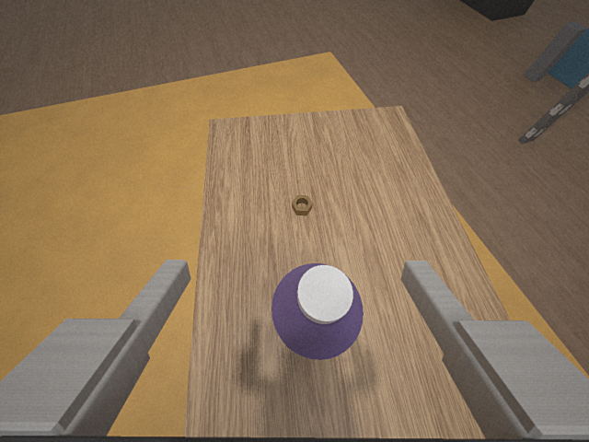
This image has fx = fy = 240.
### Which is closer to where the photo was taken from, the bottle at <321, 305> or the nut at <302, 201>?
The bottle.

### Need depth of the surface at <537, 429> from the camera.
1.8 in.

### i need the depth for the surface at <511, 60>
69.0 in.

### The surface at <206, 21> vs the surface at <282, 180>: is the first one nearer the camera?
No.

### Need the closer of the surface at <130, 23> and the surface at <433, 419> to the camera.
The surface at <433, 419>.

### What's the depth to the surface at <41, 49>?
70.4 in.

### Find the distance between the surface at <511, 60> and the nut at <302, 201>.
94.0 in.

